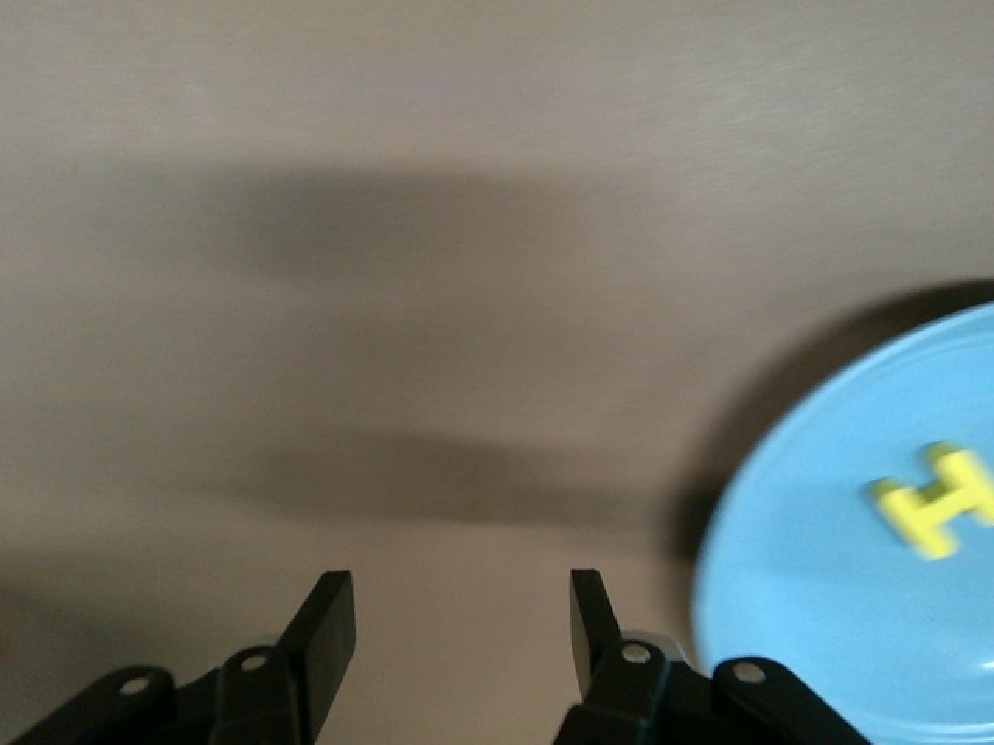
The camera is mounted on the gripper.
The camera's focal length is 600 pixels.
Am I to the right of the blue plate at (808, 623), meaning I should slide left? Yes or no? no
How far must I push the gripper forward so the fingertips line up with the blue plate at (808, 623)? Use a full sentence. The approach-axis offset between the TCP and the blue plate at (808, 623) is 48mm.
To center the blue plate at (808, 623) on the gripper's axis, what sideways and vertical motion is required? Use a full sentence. The in-plane displacement from the gripper axis to the blue plate at (808, 623) amounts to 123mm to the right and 37mm down.
